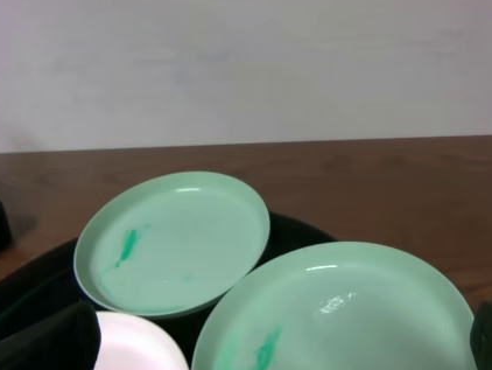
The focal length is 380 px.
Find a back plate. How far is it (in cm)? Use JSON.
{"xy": [175, 244], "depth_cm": 37.4}
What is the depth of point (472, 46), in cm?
51.0
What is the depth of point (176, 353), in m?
0.258
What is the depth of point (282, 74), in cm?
55.9
